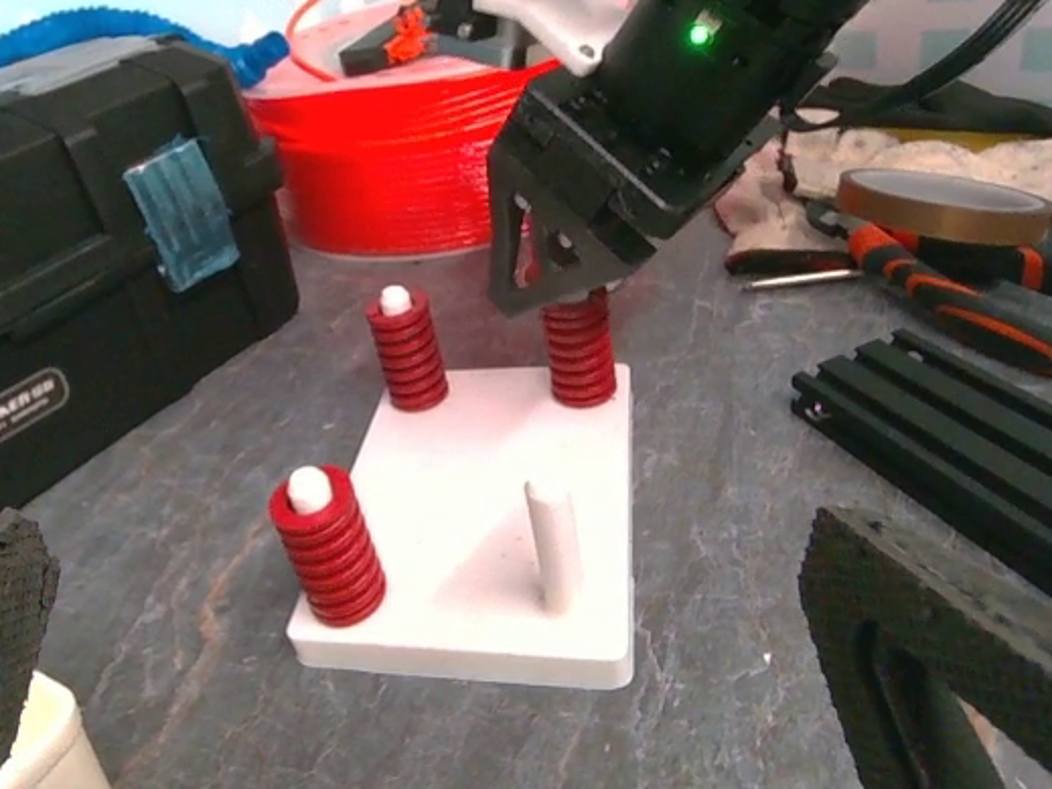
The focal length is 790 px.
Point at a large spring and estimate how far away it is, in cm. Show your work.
Location: (580, 347)
Endpoints: (549, 352), (611, 346)
Size in pixels = sqrt((611 - 549)^2 + (352 - 346)^2) = 62 px
True size ≈ 2.8 cm
Depth = focal length * true size / size in pixels = 790 * 2.8 / 62 = 35.7 cm
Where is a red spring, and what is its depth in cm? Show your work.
Location: (327, 544)
Endpoints: (292, 563), (368, 534)
Size in pixels = sqrt((368 - 292)^2 + (563 - 534)^2) = 81 px
True size ≈ 2.7 cm
Depth = focal length * true size / size in pixels = 790 * 2.7 / 81 = 26.3 cm
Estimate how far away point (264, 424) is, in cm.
42.7
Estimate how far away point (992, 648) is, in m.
0.065
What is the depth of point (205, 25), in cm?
66.0
